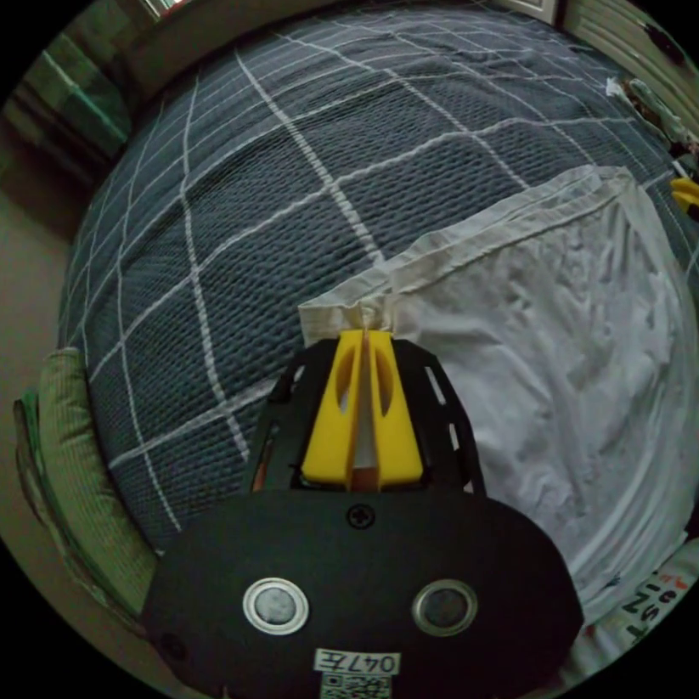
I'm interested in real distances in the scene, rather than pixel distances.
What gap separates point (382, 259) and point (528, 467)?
0.798ft

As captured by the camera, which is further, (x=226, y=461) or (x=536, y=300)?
(x=226, y=461)

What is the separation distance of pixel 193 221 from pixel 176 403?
10.18 inches

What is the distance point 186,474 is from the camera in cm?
24.4

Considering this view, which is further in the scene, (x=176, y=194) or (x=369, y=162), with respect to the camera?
(x=176, y=194)

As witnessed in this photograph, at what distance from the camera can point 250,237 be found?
252 mm

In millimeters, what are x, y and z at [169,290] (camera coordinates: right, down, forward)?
(-254, -77, 276)

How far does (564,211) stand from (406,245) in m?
0.219

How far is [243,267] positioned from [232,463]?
21.6 centimetres

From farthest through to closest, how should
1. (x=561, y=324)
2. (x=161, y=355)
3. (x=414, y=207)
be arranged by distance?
(x=161, y=355)
(x=414, y=207)
(x=561, y=324)

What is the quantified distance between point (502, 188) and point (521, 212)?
3.9 cm

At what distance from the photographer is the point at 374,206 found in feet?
0.739

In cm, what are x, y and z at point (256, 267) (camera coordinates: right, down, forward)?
(-10.3, -8.8, 24.4)

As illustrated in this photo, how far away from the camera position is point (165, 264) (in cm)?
28.6

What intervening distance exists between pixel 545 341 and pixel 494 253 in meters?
0.099

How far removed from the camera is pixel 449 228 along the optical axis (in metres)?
0.205

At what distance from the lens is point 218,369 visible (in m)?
0.242

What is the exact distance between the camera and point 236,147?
28.9 cm

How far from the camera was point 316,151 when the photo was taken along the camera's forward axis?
0.252 metres

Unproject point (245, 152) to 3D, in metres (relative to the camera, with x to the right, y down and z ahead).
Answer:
(-0.174, -0.309, 0.281)

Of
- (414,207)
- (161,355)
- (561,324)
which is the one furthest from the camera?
(161,355)

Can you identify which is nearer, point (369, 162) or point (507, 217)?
point (507, 217)

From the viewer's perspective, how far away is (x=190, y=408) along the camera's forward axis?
247mm
